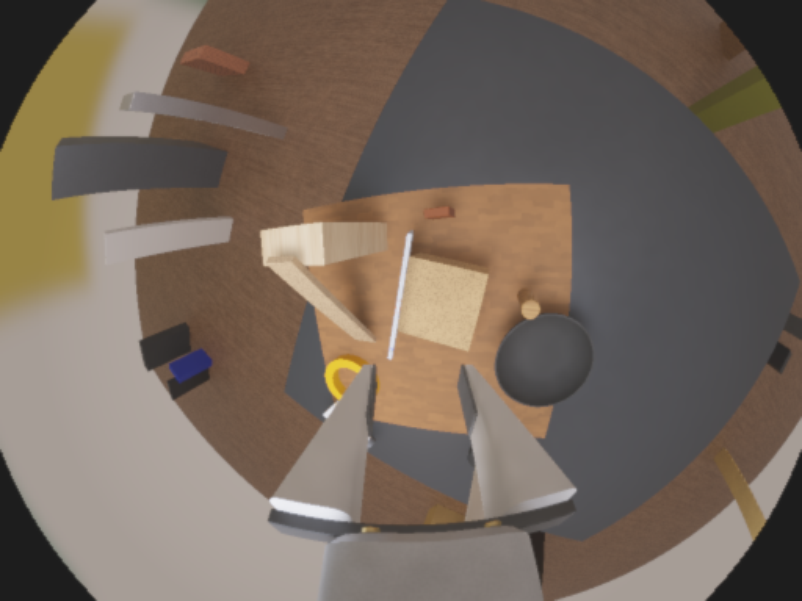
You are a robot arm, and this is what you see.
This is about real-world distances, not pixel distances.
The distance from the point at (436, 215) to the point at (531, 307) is 166 millimeters.
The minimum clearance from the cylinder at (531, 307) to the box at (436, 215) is 142 millimeters.
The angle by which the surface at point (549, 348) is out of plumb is 90°.
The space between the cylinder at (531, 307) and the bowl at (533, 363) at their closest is 7 millimeters.
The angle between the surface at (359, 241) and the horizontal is 90°.
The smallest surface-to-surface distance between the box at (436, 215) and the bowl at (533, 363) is 170 millimeters.
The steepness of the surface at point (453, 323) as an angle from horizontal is 0°.
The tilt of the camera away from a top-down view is 25°.
